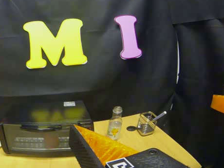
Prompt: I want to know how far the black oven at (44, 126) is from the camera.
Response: 43.8 centimeters.

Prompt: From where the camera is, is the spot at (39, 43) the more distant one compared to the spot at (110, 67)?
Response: No.

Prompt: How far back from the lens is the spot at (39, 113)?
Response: 49.6 centimeters.

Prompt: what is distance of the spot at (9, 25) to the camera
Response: 61.9 centimeters.

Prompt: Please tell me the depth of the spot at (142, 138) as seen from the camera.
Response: 68.7 centimeters.

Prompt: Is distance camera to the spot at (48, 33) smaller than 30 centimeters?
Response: No.

